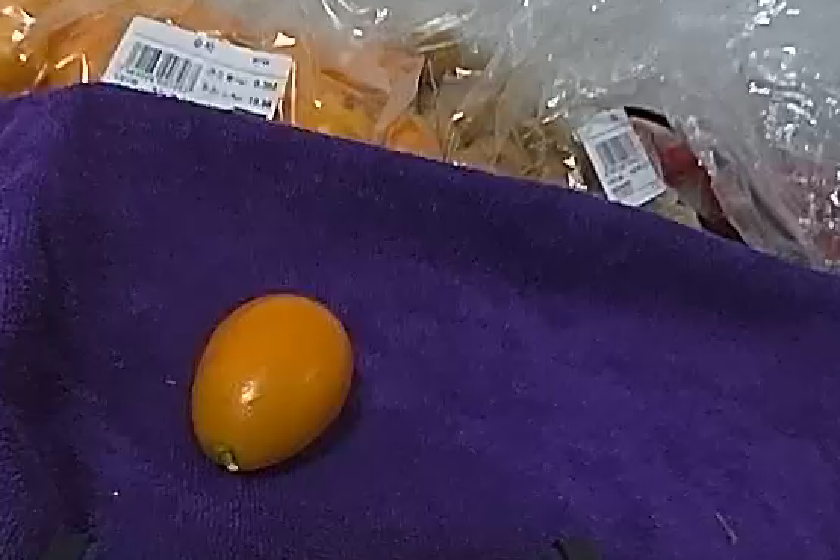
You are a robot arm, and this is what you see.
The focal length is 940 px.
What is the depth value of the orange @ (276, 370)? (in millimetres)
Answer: 191 millimetres.
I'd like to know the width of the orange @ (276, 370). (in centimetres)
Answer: 3.4 centimetres.
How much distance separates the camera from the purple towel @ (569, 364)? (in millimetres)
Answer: 271 millimetres.
